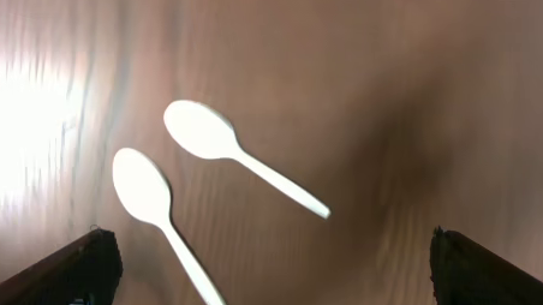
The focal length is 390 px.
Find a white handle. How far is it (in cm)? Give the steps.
Location: (282, 184)
Endpoints: (239, 155), (328, 214)
Size in pixels = √((328 - 239)² + (214 - 155)²) = 107 px
Actual size ≈ 9.9 cm
Depth = focal length × actual size / size in pixels = 390 × 9.9 / 107 = 36.1 cm
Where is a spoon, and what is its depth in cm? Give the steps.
Location: (200, 127)
Endpoints: (167, 108), (329, 216)
Size in pixels = √((329 - 167)² + (216 - 108)²) = 195 px
Actual size ≈ 17.3 cm
Depth = focal length × actual size / size in pixels = 390 × 17.3 / 195 = 34.6 cm
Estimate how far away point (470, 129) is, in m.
0.387
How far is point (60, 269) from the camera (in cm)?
7.4
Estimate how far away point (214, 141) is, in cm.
33.0
